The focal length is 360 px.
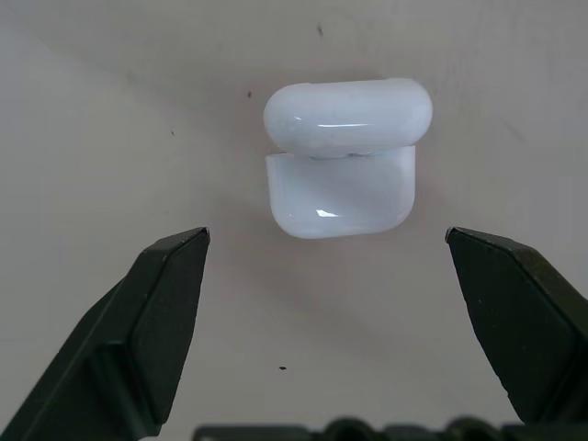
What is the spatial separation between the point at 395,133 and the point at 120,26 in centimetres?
9.5

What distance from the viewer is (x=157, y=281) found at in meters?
0.069

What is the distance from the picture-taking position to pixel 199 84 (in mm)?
121

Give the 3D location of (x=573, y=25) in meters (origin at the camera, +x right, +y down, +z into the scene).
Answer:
(0.100, -0.070, 0.125)

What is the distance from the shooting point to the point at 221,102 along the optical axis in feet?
0.401

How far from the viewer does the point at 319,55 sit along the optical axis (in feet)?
0.395

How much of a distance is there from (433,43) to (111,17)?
10.8 centimetres

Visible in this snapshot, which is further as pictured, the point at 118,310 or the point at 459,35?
the point at 459,35

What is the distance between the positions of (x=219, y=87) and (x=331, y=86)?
1.53 inches

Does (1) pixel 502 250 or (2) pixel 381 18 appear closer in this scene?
(1) pixel 502 250

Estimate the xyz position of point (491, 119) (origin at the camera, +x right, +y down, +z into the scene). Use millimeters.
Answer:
(73, -37, 130)

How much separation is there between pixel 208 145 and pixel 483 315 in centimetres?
9.8

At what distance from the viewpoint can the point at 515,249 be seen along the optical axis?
78 mm

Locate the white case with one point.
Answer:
[342,156]

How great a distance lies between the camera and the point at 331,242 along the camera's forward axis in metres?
0.132

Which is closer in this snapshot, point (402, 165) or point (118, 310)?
point (118, 310)

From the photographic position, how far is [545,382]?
65 mm

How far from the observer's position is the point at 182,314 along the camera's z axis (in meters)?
0.080
